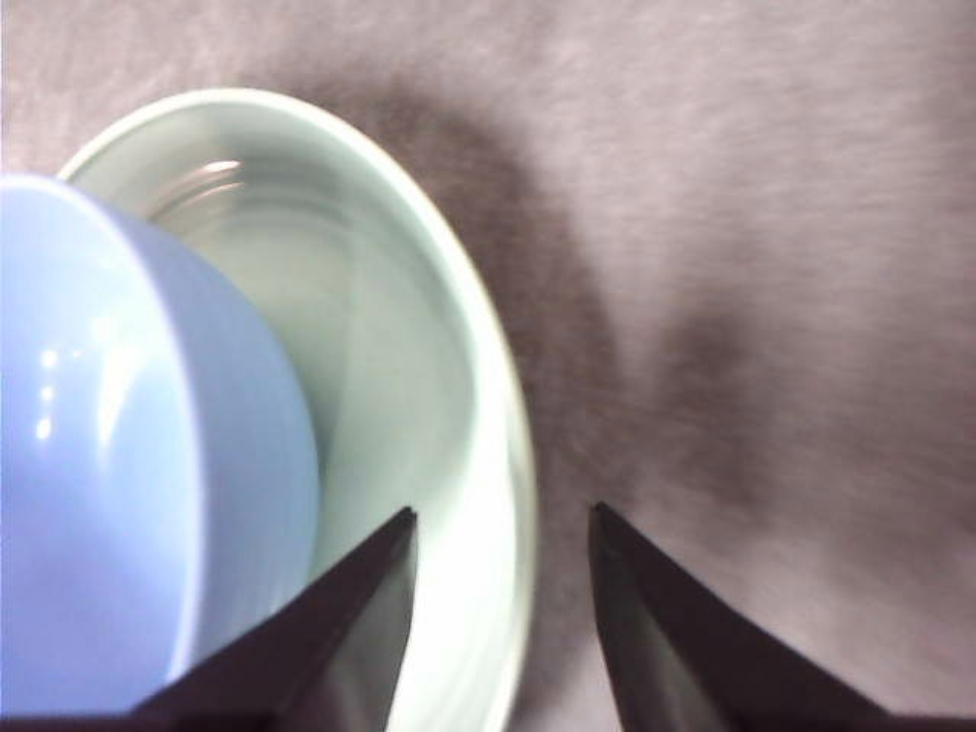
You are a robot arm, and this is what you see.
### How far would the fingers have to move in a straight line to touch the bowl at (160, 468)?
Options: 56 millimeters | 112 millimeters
112 millimeters

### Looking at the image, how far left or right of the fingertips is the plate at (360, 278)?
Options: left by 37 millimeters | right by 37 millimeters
left by 37 millimeters

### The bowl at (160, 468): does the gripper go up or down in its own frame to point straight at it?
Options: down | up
down

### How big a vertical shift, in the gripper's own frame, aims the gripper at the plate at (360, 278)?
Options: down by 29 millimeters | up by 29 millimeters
up by 29 millimeters

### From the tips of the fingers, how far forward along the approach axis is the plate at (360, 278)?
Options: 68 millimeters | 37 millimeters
68 millimeters

